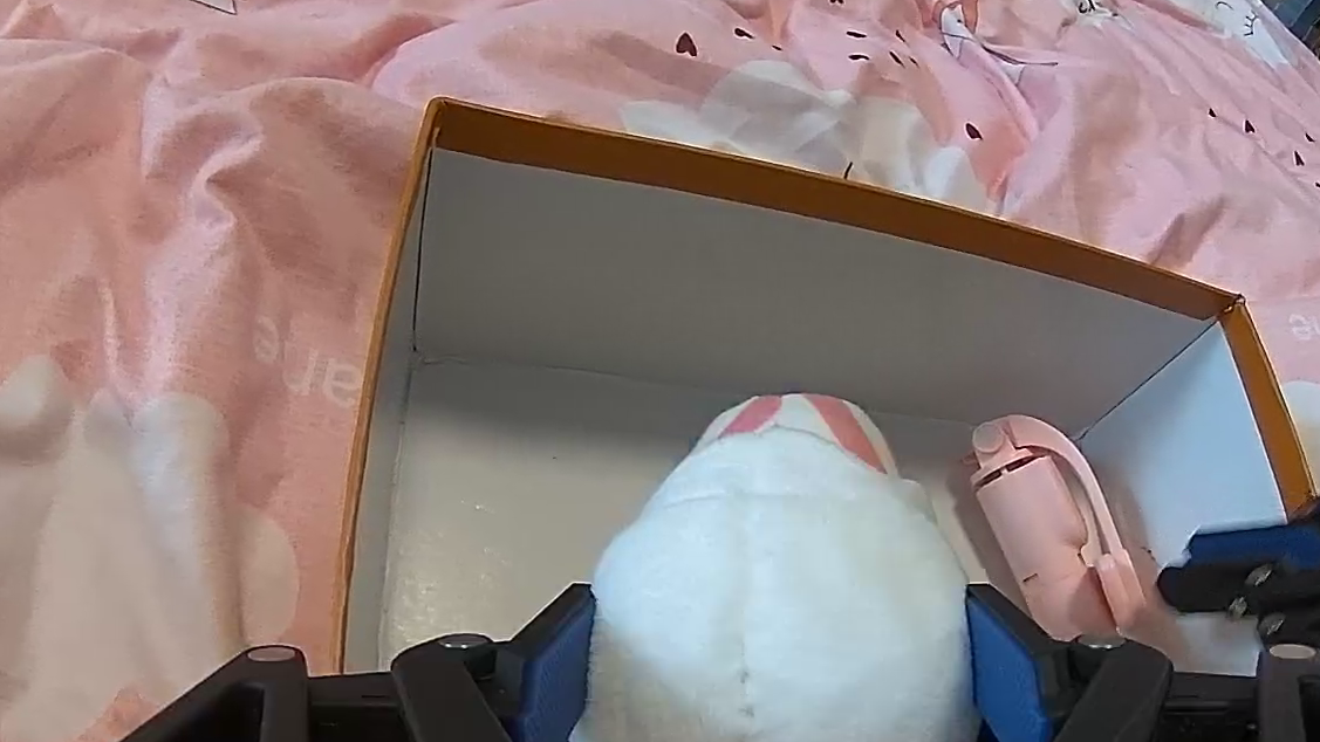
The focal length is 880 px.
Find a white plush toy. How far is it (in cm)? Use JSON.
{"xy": [770, 549], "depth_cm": 13.4}
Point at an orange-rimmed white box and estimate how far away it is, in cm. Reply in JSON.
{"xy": [782, 187], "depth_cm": 24.8}
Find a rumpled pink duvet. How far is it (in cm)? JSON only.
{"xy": [196, 197], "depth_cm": 24.5}
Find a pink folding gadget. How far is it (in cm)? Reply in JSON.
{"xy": [1039, 514], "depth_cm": 31.6}
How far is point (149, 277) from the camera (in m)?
0.224
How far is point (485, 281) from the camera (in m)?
0.266
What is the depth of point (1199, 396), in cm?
33.1
